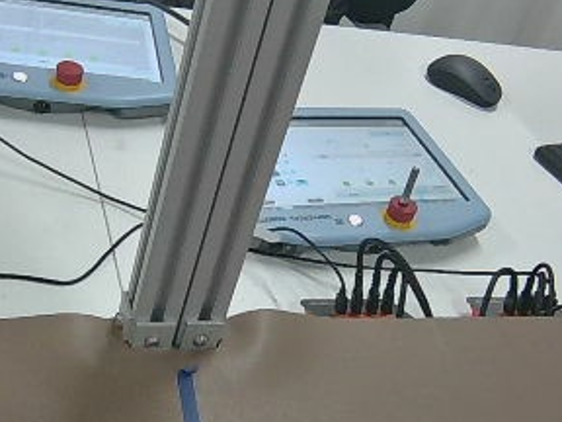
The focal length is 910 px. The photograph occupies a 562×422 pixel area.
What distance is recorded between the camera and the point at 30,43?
3.290 feet

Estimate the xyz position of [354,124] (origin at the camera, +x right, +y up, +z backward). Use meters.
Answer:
(0.084, 0.100, -1.057)

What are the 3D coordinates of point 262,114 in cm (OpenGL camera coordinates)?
(-1.0, 5.2, -49.3)

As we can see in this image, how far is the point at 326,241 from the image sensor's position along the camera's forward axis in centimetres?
86.7

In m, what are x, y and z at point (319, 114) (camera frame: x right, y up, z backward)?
(0.043, 0.110, -1.045)

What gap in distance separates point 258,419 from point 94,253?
301mm

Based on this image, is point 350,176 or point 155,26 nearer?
point 350,176

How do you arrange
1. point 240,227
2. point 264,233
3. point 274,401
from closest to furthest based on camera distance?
point 240,227 → point 274,401 → point 264,233

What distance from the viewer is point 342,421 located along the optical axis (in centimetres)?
58.5

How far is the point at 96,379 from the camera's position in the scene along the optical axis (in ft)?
1.821

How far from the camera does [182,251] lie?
21.23 inches

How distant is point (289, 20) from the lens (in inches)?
18.16

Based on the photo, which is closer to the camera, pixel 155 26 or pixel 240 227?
pixel 240 227

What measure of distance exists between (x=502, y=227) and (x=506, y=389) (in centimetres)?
39.1

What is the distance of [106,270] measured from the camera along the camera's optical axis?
794 millimetres

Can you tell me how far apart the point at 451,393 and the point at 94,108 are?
0.521 metres

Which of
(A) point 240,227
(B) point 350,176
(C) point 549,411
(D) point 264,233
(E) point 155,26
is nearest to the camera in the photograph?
(A) point 240,227

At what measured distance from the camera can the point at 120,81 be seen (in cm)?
99.0

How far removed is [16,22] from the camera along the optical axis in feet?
3.377

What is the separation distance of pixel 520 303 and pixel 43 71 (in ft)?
1.783

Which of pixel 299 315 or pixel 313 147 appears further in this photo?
pixel 313 147

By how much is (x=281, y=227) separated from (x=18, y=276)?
250 millimetres

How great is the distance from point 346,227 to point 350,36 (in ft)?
1.647
